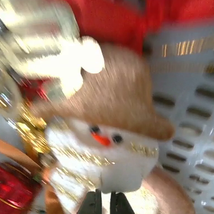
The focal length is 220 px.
Relative to the jaws, the side-to-side position of the snowman ornament at (103, 156) is 6 mm left.
To line the gripper up with the snowman ornament at (103, 156) in its own frame, it must move 17 mm up.
The fingertips would draw even with the snowman ornament at (103, 156) after a forward move of 13 mm.
